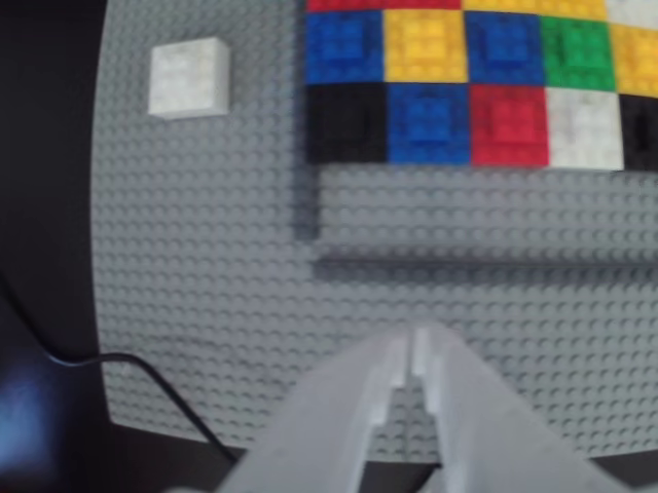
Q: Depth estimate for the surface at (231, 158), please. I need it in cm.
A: 15.8
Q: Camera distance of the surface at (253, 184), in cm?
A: 15.8
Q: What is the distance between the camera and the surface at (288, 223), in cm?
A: 15.6
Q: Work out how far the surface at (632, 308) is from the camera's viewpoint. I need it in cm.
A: 14.2
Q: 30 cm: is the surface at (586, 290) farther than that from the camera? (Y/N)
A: N
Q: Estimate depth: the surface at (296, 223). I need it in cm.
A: 15.6
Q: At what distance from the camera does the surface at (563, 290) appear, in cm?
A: 14.4
